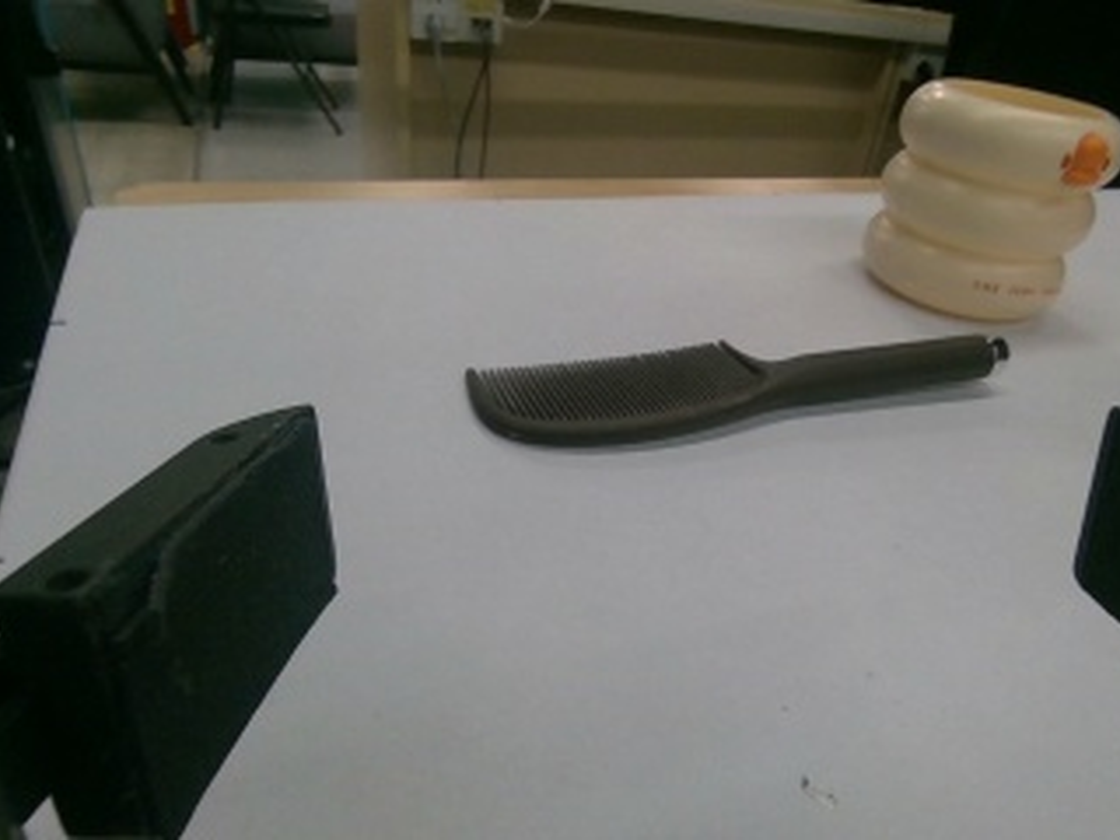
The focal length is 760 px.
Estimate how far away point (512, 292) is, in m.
0.338
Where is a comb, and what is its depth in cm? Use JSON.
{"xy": [722, 379], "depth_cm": 27.7}
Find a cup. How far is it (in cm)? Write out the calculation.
Pixel: (988, 197)
Edges: (888, 169), (1085, 231)
Span in pixels = √((1085 − 888)² + (231 − 169)²) = 207 px
Real span ≈ 9.5 cm
Depth = focal length × real span / span in pixels = 760 × 9.5 / 207 = 34.9 cm
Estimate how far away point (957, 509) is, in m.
0.245
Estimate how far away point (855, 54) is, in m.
1.786
